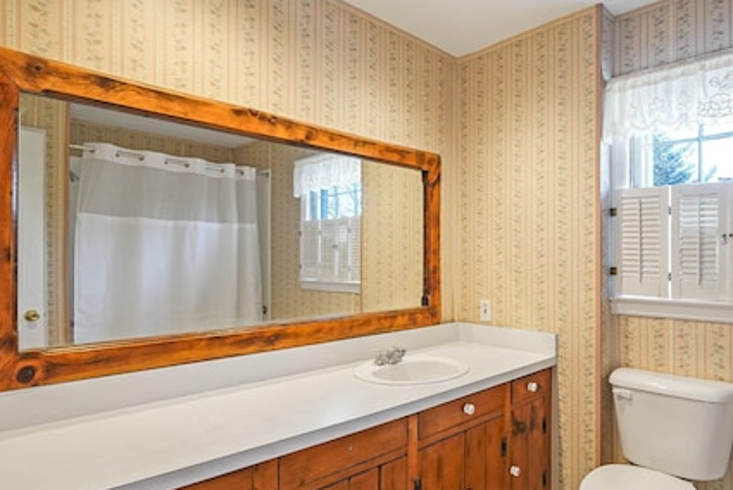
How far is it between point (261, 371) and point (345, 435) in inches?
21.1

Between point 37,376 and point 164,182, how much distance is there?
0.67 metres

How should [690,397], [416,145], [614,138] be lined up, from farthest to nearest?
1. [416,145]
2. [614,138]
3. [690,397]

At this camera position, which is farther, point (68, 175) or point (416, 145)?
point (416, 145)

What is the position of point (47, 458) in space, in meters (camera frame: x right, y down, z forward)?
(-0.71, 0.49, 1.20)

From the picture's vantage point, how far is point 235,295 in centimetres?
182

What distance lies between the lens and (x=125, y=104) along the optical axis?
62.8 inches

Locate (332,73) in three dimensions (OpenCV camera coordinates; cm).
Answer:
(-13, -72, 208)

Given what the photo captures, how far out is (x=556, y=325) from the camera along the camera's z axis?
2.14 metres

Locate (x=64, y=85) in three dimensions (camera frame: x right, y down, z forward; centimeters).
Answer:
(-83, -44, 149)

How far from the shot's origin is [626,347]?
203 centimetres

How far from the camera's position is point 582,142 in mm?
2071

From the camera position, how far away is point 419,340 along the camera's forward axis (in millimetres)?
2345

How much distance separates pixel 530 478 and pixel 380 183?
1.50m

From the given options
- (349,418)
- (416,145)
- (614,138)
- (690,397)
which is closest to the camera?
(349,418)

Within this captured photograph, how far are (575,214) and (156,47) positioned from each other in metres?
1.74

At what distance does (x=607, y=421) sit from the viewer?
2.03 metres

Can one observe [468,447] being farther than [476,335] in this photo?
No

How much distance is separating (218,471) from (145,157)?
3.34 ft

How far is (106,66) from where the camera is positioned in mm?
1575

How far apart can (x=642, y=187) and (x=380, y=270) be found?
125 cm

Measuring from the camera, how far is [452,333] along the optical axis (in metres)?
2.52

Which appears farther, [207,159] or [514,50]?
[514,50]
